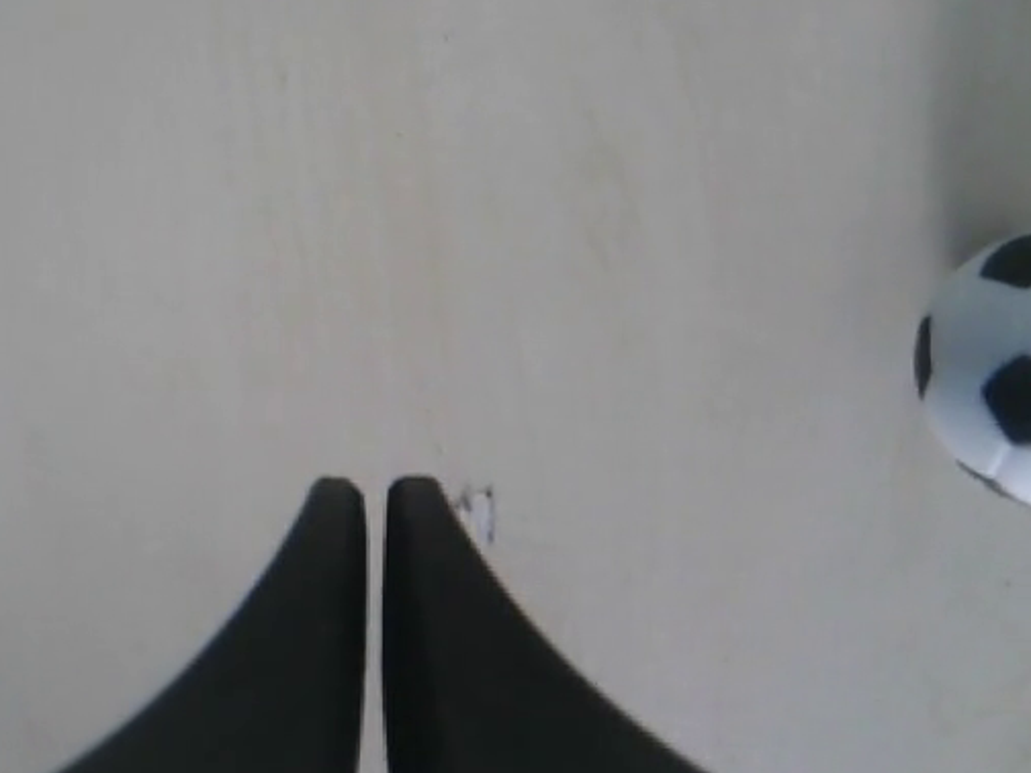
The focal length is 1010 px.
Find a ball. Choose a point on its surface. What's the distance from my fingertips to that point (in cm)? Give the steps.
Where the fingertips would meet: pixel (375, 549), depth ≈ 12.0 cm
Ball: pixel (976, 346), depth ≈ 11.8 cm
Forward = object depth - fingertip depth = 11.8 - 12.0 = -0.2 cm
Right of the fingertips ≈ 7.0 cm
Down from the fingertips ≈ -2.4 cm
Total distance = sqrt(forward^2 + right^2 + down^2) = sqrt((-0.2)^2 + 7.0^2 + (-2.4)^2) = 7.4 cm
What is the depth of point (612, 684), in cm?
17.3
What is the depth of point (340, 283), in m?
0.166
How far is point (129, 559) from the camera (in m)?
0.196
